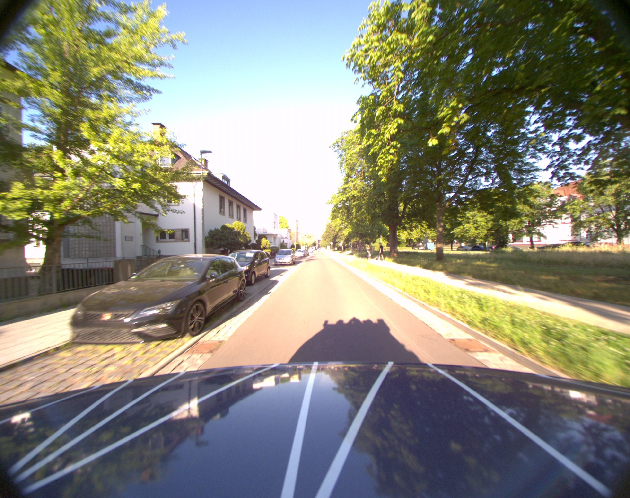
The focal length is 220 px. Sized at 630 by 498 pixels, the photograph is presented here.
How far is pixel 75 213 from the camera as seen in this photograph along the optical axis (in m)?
7.30

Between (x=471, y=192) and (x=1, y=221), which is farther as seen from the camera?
(x=471, y=192)

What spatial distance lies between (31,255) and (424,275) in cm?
1595

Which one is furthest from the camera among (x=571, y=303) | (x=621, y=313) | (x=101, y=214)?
(x=101, y=214)

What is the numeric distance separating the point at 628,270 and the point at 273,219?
4633 centimetres

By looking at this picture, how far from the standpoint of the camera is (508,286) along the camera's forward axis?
8.21m

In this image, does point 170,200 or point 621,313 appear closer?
point 621,313

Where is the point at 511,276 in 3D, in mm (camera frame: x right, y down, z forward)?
(8788, 1125, 9984)

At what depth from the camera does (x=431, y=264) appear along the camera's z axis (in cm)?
1712

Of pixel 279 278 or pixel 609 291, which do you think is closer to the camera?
pixel 609 291

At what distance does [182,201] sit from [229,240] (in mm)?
10691

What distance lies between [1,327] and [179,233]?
49.8ft

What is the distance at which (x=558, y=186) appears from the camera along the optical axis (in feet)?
31.3

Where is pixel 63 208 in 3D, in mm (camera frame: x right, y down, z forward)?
(-7525, -1270, 6582)

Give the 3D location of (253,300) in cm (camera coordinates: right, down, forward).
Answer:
(-210, 165, 740)

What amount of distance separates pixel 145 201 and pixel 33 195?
2.53 metres

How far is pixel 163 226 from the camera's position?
18.6 m

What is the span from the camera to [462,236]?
45271 millimetres

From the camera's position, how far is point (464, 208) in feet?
51.2

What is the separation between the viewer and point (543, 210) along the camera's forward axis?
32.3 m

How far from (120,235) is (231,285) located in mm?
15275

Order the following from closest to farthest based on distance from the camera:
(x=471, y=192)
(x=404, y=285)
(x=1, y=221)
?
1. (x=1, y=221)
2. (x=404, y=285)
3. (x=471, y=192)

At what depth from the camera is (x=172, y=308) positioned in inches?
141
